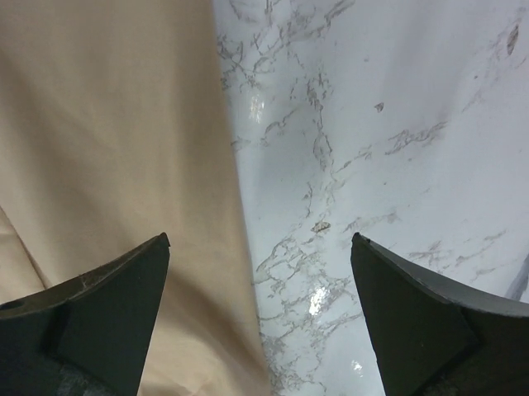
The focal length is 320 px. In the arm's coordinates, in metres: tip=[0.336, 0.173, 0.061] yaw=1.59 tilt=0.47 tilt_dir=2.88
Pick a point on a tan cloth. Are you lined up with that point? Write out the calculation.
Tan cloth: at (116, 157)
Going straight down, the gripper lands at: (247, 198)
Gap right in the image ≈ -0.070 m
Gap up in the image ≈ 0.030 m
Image right, in the arm's axes = (cos(yaw), sin(yaw)) = (cos(1.59), sin(1.59)) = (-0.019, 1.000)
Image up, in the arm's axes = (-sin(yaw), cos(yaw)) = (-1.000, -0.019)
Move = gap right * image right + gap up * image up = -0.070 * (-0.019, 1.000) + 0.030 * (-1.000, -0.019) = (-0.029, -0.071) m
Target = tip + move = (0.336, 0.173) + (-0.029, -0.071) = (0.307, 0.102) m
Distance to move = sqrt((-0.029)^2 + (-0.071)^2) = 0.077 m
Lined up (within 0.02 m)? 0.077 >= 0.02, so no
